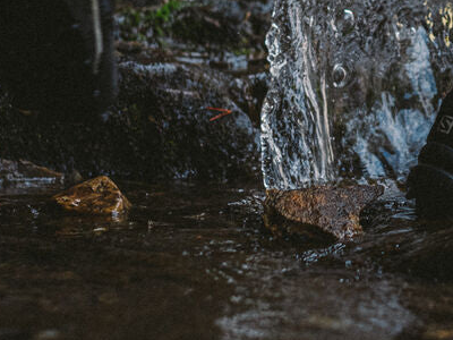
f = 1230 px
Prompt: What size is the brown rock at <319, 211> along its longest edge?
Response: 0.087 metres.

